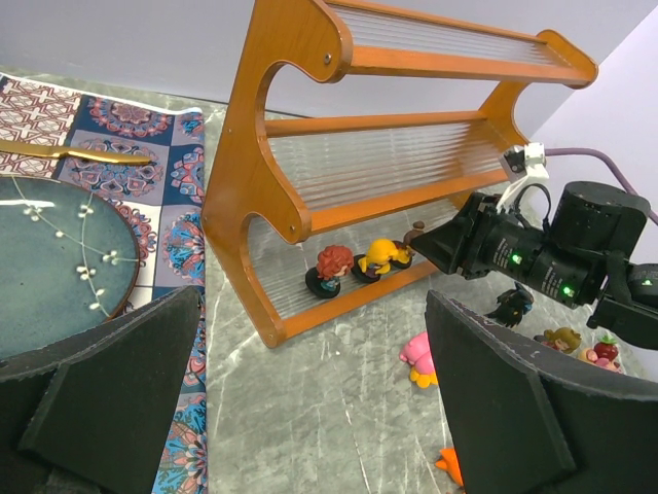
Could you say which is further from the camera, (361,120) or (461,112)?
(461,112)

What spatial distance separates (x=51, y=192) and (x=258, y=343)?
27.6 cm

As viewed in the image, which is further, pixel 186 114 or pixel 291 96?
pixel 291 96

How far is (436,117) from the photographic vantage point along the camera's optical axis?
0.59 m

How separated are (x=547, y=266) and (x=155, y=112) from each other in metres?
0.56

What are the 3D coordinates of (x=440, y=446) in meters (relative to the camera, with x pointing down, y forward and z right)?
(0.223, 0.454, 0.128)

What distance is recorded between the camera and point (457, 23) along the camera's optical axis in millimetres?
439

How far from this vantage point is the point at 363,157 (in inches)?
18.15

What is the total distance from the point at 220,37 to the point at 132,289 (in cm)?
39.5

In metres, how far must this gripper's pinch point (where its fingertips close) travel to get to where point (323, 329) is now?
0.34

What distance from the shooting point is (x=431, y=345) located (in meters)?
0.14

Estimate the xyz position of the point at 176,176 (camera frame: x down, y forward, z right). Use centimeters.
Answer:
(-9.7, 53.0, -20.0)

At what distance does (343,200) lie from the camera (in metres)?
0.40

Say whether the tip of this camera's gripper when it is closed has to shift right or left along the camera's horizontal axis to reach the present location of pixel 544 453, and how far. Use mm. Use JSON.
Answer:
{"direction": "right", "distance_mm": 43}

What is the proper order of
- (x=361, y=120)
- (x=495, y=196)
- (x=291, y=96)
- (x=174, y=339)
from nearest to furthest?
(x=174, y=339), (x=495, y=196), (x=361, y=120), (x=291, y=96)

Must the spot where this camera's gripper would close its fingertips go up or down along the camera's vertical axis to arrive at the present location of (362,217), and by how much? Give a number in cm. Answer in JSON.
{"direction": "up", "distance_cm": 4.9}

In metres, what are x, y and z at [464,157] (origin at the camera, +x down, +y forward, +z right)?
(-0.132, 0.579, 0.197)

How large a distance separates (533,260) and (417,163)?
18.2 cm

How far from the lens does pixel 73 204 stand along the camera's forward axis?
432mm

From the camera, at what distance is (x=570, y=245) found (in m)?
0.37

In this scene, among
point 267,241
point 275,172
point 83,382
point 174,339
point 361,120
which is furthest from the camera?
point 267,241

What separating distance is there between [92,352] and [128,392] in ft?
0.06

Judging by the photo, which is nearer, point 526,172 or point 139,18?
point 526,172

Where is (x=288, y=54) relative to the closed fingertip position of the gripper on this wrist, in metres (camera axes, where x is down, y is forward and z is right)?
(-0.164, 0.151, -0.024)

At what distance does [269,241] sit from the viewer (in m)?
0.53

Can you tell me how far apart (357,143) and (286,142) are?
3.74 inches

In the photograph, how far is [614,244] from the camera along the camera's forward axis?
35.6 centimetres
